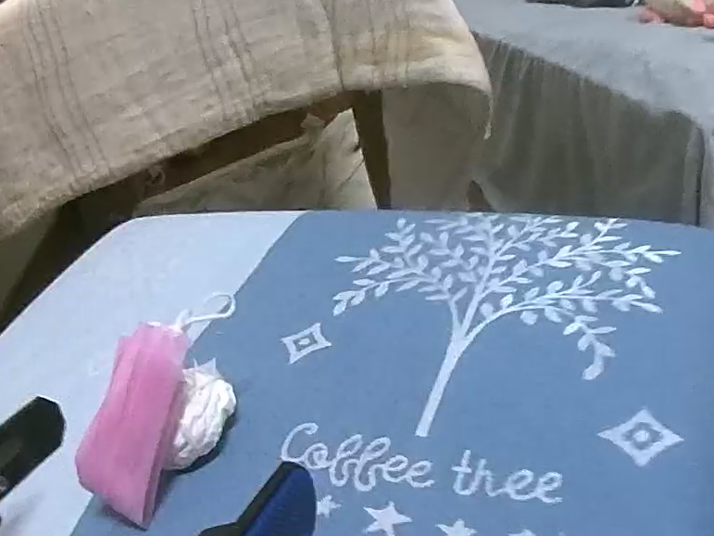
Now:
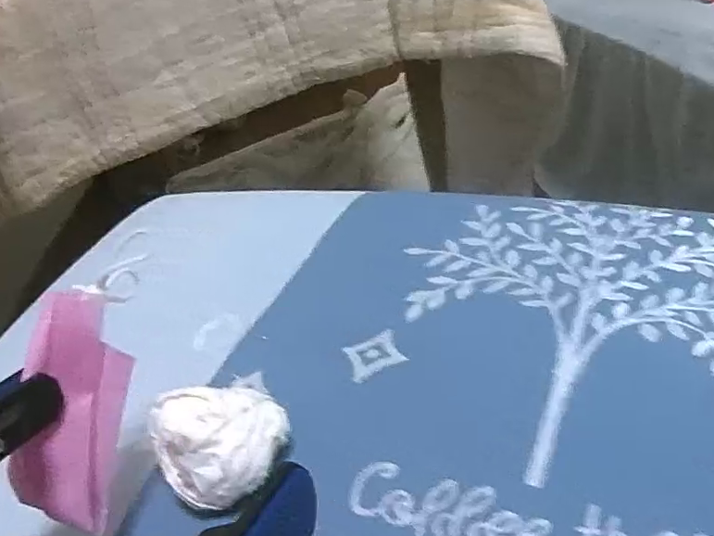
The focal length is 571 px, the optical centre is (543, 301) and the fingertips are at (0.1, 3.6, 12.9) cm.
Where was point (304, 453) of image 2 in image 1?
[247, 420]
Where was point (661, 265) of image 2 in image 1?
[546, 263]
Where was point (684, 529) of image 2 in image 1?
[538, 468]
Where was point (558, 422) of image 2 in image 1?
[446, 388]
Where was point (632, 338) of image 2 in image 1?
[513, 322]
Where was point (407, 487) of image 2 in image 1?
[324, 441]
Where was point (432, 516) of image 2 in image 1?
[342, 461]
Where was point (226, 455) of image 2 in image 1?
[187, 424]
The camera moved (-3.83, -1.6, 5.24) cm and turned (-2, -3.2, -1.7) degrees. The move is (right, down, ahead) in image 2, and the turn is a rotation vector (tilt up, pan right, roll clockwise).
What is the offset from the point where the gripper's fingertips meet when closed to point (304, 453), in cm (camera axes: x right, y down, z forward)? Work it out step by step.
Match in image 1: (247, 420)
Lens distortion: large, but it mostly cancels out here
Without the rotation = (247, 420) rotated by (2, 3.2, 1.7) degrees = (285, 388)
Parallax in y = 388 - 453 = -65 px
Pixels from centre = 388 - 301 = 87 px
Depth = (focal length * move down - pixels from centre * move ahead) / parallax = (571 * (-1.6) - 87 * 5.24) / (-65) = (-913.6 - 455.88) / (-65) = -1369.48 / (-65) = 21.1 cm
Right of the camera: about -9.7 cm
Down from the camera: about 6.2 cm
From the fingertips = (right, down, depth) - fingertips = (-9.7, 6.2, 21.1) - (0.1, 3.6, 12.9) = (-9.8, 2.6, 8.2) cm
Between the fingers? no
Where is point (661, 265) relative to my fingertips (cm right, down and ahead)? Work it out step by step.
Match in image 1: (546, 263)
Lens distortion: small
Without the rotation = (546, 263) rotated by (2, 3.2, 1.7) degrees = (579, 243)
Parallax in x = 579 - 661 = -82 px
Pixels from centre = 579 - 543 = 36 px
Depth = (focal length * move right - pixels from centre * move ahead) / parallax = (571 * (-3.83) - 36 * 5.24) / (-82) = (-2186.93 - 188.64) / (-82) = -2375.57 / (-82) = 29.0 cm
Right of the camera = (x - centre x) * depth / focal length = (661 - 543) * 29.0 / 571 = 6.0 cm
Down from the camera = (y - centre y) * depth / focal length = (265 - 301) * 29.0 / 571 = -1.8 cm
From the fingertips = (right, down, depth) - fingertips = (6.0, -1.8, 29.0) - (0.1, 3.6, 12.9) = (5.9, -5.4, 16.1) cm
Between the fingers? no
